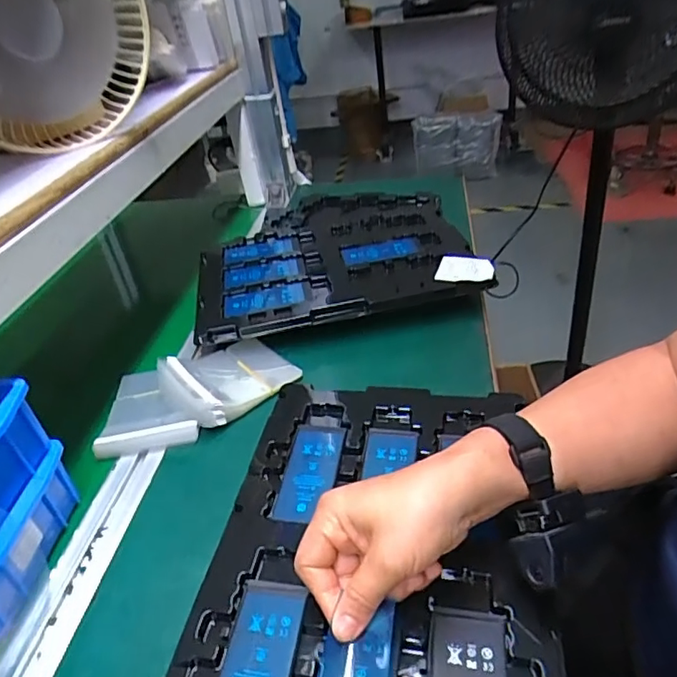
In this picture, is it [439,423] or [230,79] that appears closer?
[439,423]

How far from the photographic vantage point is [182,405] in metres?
0.503

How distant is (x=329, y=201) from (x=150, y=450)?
1.658ft

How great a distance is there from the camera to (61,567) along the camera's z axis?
408 millimetres

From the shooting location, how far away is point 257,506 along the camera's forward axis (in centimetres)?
41.9

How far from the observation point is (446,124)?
8.272ft

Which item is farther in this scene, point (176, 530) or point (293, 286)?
point (293, 286)

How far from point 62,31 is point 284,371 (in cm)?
36.7

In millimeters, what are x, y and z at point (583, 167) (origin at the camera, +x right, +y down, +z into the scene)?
(1096, -763, 2406)

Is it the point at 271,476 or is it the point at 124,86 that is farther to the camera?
the point at 124,86

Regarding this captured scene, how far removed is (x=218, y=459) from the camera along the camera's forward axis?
47.4cm

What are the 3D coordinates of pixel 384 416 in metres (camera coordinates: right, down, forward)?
(0.042, 0.071, 0.487)

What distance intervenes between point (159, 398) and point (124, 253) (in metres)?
0.539

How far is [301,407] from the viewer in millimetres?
500

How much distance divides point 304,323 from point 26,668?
0.364m

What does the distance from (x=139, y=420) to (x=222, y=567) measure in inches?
7.43

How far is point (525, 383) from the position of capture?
1089 millimetres

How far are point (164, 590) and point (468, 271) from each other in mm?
425

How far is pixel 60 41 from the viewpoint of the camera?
1.560 feet

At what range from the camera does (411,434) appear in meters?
0.462

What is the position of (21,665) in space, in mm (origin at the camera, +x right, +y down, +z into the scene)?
(-210, 216, 356)

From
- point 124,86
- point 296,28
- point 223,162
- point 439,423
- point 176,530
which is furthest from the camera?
point 296,28

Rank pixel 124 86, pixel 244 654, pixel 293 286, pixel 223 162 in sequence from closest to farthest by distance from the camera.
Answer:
pixel 244 654
pixel 124 86
pixel 293 286
pixel 223 162
